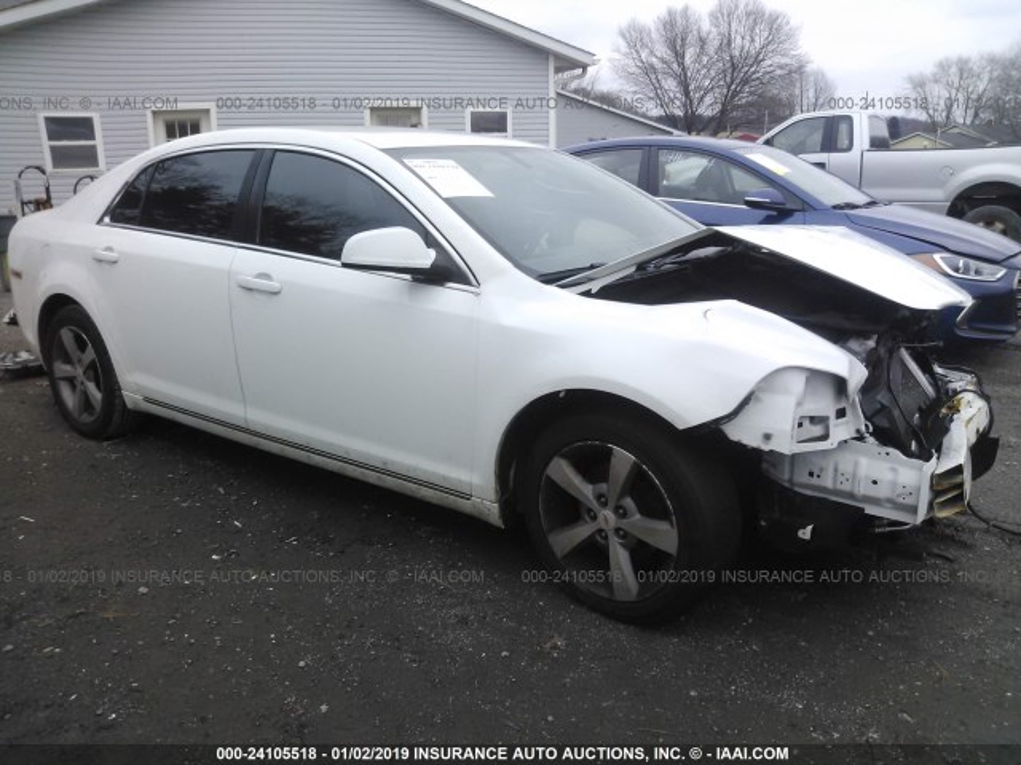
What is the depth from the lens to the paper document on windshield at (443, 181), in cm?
321.5
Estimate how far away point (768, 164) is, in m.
6.36
